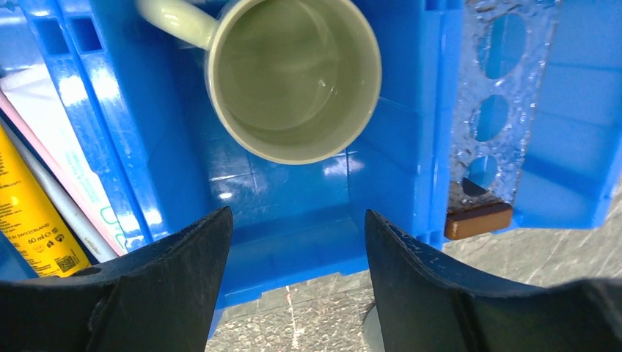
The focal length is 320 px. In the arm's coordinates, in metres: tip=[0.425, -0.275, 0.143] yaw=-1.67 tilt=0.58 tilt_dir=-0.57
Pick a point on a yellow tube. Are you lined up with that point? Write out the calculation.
Yellow tube: pixel (33, 227)
Spot straight below the gripper: (259, 145)
Offset right in the image ≈ -0.162 m
Offset up in the image ≈ -0.043 m
Image right, in the arm's axes = (cos(yaw), sin(yaw)) = (cos(-1.67), sin(-1.67)) = (-0.099, -0.995)
Image up, in the arm's axes = (-sin(yaw), cos(yaw)) = (0.995, -0.099)
Move = offset right * image right + offset up * image up = -0.162 * (-0.099, -0.995) + (-0.043) * (0.995, -0.099) = (-0.027, 0.165) m
New position = tip + move = (0.425, -0.275) + (-0.027, 0.165) = (0.398, -0.110) m
Distance to move = sqrt((-0.027)^2 + 0.165^2) = 0.167 m
Lined up (within 0.02 m)? 0.167 >= 0.02, so no
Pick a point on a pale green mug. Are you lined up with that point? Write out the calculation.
Pale green mug: pixel (292, 56)
Spot straight below the gripper: (259, 145)
Offset right in the image ≈ 0.025 m
Offset up in the image ≈ 0.069 m
Image right, in the arm's axes = (cos(yaw), sin(yaw)) = (cos(-1.67), sin(-1.67)) = (-0.099, -0.995)
Image up, in the arm's axes = (-sin(yaw), cos(yaw)) = (0.995, -0.099)
Move = offset right * image right + offset up * image up = 0.025 * (-0.099, -0.995) + 0.069 * (0.995, -0.099) = (0.066, -0.032) m
New position = tip + move = (0.425, -0.275) + (0.066, -0.032) = (0.491, -0.307) m
Distance to move = sqrt(0.066^2 + (-0.032)^2) = 0.073 m
Lined up (within 0.02 m)? 0.073 >= 0.02, so no
